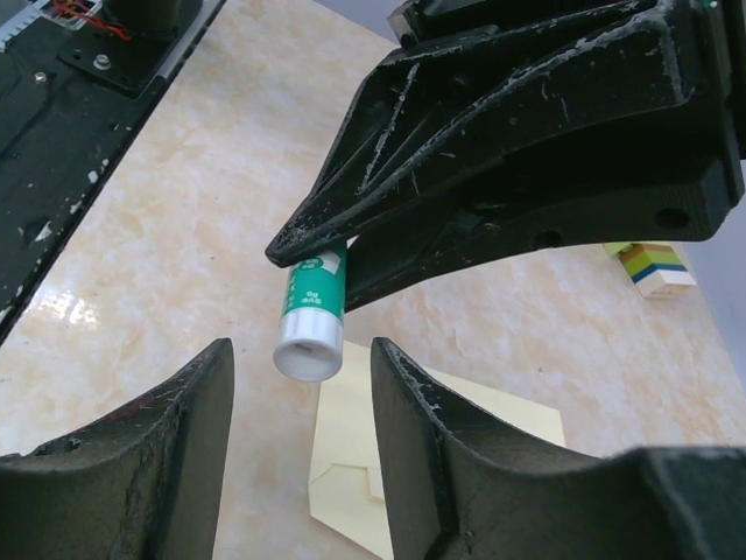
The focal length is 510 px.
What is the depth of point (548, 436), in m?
0.410
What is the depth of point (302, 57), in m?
0.578
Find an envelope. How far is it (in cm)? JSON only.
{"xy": [345, 467], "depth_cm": 32.5}
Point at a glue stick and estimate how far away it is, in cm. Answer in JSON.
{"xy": [310, 333], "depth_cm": 13.8}
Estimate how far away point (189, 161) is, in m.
0.418
